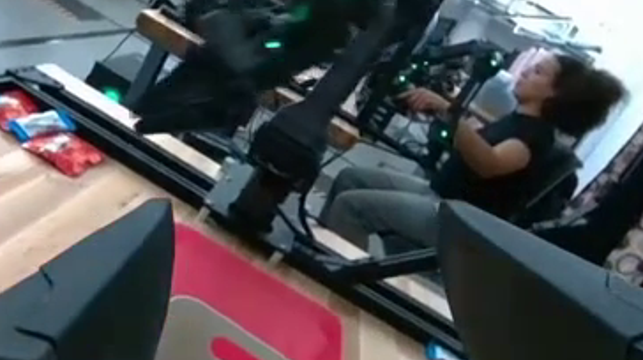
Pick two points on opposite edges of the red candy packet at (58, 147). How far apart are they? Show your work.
Real size ≈ 7.0 cm
Edges: (41, 136), (90, 167)
Size in the image = sqrt((90 - 41)^2 + (167 - 136)^2) = 58 px
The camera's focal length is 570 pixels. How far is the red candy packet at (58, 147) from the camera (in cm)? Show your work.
Depth = focal length * real size / size in the image = 570 * 7.0 / 58 = 68.8 cm
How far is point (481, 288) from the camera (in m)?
0.09
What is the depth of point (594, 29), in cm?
443.3
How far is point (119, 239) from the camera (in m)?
0.08
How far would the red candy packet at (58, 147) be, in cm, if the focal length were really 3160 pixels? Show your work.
Depth = focal length * real size / size in the image = 3160 * 7.0 / 58 = 381.4 cm
